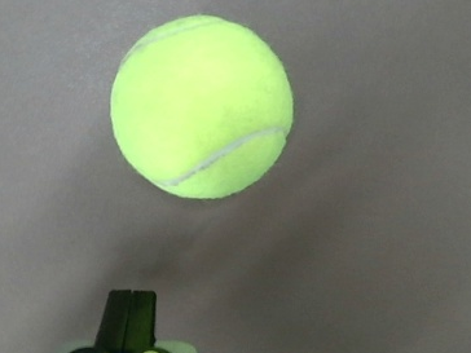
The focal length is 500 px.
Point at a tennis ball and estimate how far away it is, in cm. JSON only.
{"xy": [202, 97], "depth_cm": 16.4}
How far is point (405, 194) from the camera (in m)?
0.21
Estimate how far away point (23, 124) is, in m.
0.22
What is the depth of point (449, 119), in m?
0.21
